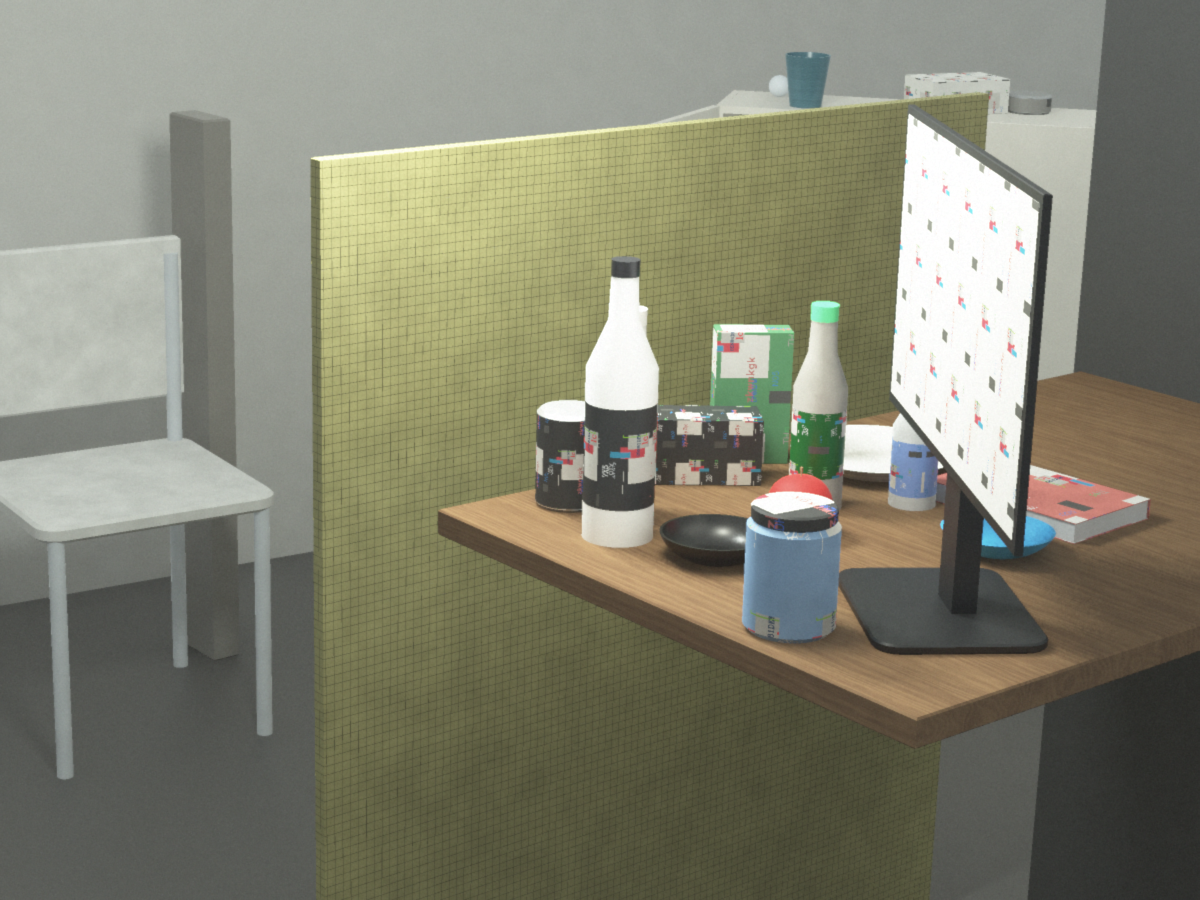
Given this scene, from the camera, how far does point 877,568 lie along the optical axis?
2399 millimetres

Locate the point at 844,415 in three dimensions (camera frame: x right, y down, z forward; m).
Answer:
(0.269, -0.038, 2.581)

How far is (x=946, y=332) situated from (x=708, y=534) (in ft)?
1.24

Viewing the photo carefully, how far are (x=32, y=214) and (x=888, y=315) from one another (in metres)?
2.11

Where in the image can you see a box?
[709, 445]

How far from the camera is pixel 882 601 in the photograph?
7.563 feet

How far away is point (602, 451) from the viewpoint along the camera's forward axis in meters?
2.45

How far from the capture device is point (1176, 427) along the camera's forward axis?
9.782 ft

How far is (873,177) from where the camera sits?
3.21 m

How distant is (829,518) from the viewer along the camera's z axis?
219.3cm

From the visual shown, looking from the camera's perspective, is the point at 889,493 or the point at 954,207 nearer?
the point at 954,207

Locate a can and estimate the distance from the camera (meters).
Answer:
[560,456], 2.558 meters

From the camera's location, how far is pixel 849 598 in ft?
7.60

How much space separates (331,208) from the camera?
265.7 cm

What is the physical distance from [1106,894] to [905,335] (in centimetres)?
127.0

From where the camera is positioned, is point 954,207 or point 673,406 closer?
point 954,207

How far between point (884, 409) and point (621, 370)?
39.11 inches

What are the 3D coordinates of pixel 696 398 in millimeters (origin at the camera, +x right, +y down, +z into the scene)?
(127, -68, 3094)

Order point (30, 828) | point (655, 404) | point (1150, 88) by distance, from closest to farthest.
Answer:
point (655, 404) < point (1150, 88) < point (30, 828)
